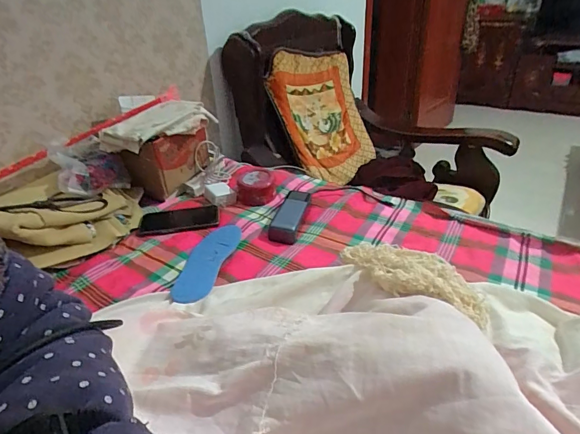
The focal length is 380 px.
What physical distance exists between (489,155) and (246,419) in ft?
4.790

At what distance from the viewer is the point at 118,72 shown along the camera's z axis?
94.7 centimetres

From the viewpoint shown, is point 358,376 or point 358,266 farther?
point 358,266

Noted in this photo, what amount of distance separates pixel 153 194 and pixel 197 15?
1.837 ft

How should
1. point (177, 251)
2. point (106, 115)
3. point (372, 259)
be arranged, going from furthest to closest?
point (106, 115), point (177, 251), point (372, 259)

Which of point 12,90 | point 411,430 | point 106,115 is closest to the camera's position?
point 411,430

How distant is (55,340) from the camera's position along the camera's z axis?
0.258m

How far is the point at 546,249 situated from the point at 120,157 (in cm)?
88.8

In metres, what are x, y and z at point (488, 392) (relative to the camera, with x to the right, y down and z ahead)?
(0.153, 0.135, 0.296)

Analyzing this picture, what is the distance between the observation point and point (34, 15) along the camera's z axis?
2.484ft

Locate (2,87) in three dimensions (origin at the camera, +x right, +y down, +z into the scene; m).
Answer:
(-0.589, -0.266, 0.786)

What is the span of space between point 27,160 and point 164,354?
0.622 meters

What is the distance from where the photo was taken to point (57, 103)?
865 millimetres

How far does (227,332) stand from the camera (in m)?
0.392

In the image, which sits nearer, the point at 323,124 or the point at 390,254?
the point at 390,254

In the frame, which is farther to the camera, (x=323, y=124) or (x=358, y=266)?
(x=323, y=124)

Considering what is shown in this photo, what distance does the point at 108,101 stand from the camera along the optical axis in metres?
0.938

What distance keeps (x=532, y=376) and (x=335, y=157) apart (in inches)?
42.06

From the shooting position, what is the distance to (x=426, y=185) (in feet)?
4.651

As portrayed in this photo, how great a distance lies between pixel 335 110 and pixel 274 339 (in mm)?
1242

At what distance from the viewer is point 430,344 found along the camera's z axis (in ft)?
1.088

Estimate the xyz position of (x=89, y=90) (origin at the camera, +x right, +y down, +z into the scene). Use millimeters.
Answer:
(-474, -301, 910)

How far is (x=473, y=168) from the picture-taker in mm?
1525
